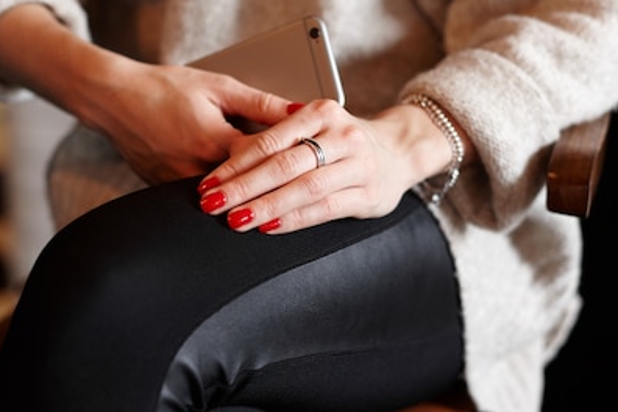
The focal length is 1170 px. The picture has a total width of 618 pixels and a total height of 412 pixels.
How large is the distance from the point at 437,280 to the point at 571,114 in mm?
162

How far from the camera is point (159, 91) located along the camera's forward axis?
2.83 feet

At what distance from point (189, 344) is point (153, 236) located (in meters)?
0.07

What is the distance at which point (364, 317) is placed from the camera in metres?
0.82

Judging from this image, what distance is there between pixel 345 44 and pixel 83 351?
43cm

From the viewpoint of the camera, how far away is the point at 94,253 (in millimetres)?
691

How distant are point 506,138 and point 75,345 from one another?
365 mm

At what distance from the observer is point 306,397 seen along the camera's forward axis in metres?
0.83

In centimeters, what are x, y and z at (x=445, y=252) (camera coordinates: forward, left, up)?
(90, -10, -3)

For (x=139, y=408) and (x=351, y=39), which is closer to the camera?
(x=139, y=408)

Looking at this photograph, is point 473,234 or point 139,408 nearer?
point 139,408

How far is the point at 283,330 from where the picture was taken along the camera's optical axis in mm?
769

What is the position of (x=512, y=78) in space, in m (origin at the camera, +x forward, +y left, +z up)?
(0.87, -0.15, 0.09)

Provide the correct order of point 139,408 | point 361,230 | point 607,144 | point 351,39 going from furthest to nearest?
1. point 607,144
2. point 351,39
3. point 361,230
4. point 139,408

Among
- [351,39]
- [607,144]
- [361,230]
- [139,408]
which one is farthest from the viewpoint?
[607,144]

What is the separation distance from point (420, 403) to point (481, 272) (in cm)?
12

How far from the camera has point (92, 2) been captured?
3.73 feet

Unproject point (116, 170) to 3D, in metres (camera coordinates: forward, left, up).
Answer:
(1.02, 0.17, 0.03)

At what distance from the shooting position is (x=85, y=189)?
3.33 feet

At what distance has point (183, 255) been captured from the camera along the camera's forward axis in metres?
0.71

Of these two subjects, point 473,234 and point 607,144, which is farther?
point 607,144

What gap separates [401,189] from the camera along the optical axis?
834 millimetres

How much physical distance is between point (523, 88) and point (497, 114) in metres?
0.03
